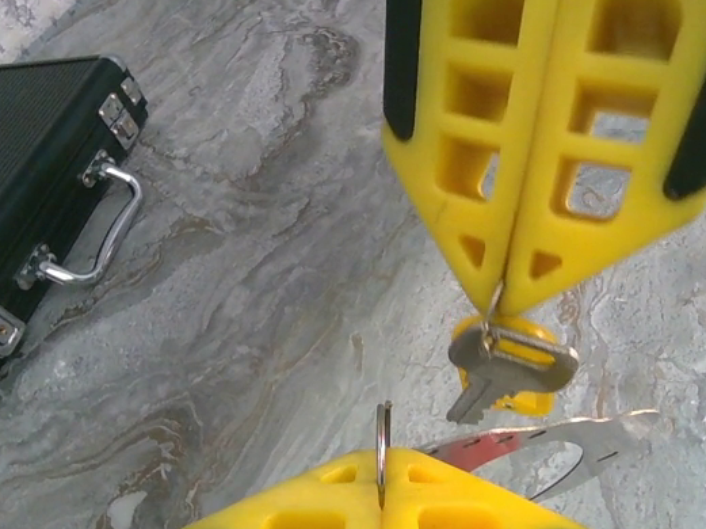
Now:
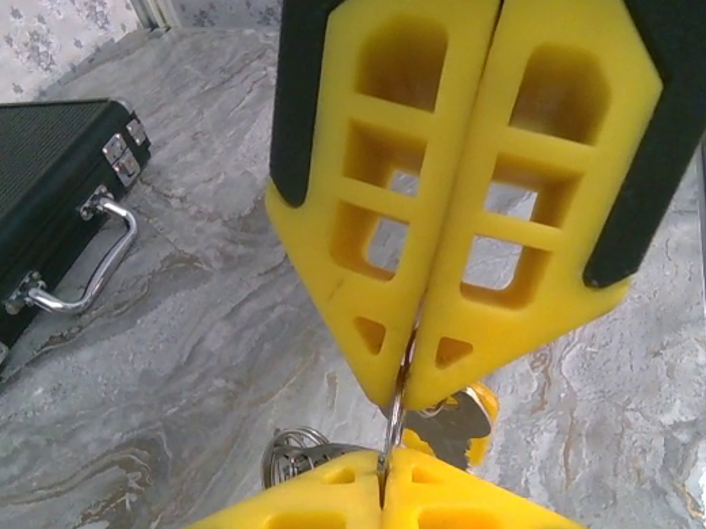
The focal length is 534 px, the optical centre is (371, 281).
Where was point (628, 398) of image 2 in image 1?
[659, 347]
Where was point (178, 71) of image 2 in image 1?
[166, 21]
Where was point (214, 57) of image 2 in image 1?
[204, 4]
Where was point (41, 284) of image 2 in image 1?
[51, 256]
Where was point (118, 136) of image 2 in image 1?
[113, 96]
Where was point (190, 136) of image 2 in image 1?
[187, 91]
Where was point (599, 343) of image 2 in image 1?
[628, 293]
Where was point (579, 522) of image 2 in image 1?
[615, 473]
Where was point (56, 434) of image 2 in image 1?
[83, 408]
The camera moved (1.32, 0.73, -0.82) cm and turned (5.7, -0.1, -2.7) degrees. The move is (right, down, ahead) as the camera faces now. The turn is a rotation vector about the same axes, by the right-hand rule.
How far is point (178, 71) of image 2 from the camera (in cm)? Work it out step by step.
Match in image 1: (166, 21)
Lens distortion: small
Corrected for the turn = (166, 21) rotated by (-5.7, 0.1, 2.7) degrees = (186, 75)
Disparity in x = 186 - 178 = 8 px, too small to triangulate
Depth ~ 63.3 cm
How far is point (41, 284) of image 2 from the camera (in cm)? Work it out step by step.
Match in image 1: (51, 256)
Lens distortion: small
Corrected for the turn = (51, 256) rotated by (-5.7, 0.1, 2.7) degrees = (53, 294)
Disparity in x = 53 - 41 = 12 px
Pixels from centre = 53 - 371 = -318 px
Depth = (focal length * move right - pixels from centre * move ahead) / disparity = (534 * 1.32 - (-318) * (-0.82)) / 12 = (704.88 - 260.76) / 12 = 444.12 / 12 = 37.0 cm
